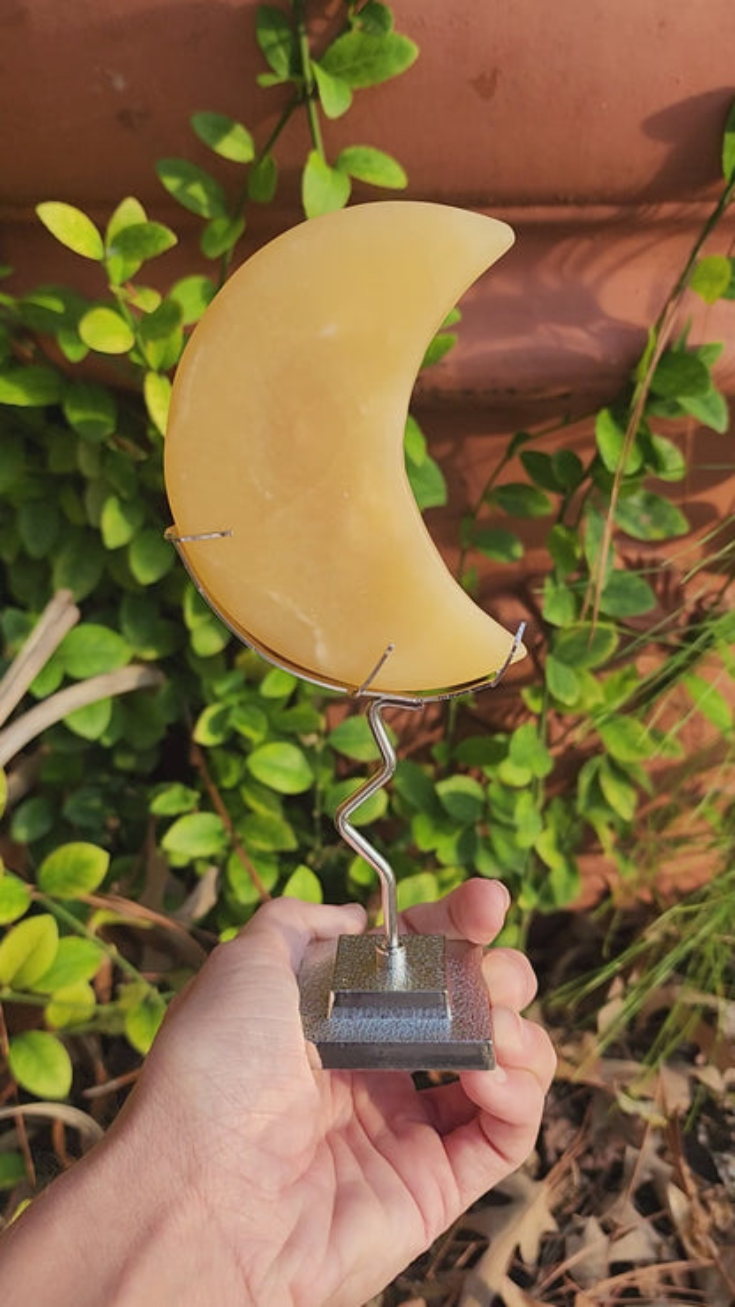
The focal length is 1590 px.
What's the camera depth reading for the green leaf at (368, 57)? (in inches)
20.4 in

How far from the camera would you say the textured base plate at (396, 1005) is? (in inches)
18.1 in

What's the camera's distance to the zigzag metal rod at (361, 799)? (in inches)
19.0 in

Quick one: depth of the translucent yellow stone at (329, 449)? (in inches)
17.3 in

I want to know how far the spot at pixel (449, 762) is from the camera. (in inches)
26.8 in

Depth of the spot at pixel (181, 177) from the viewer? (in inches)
21.3 in

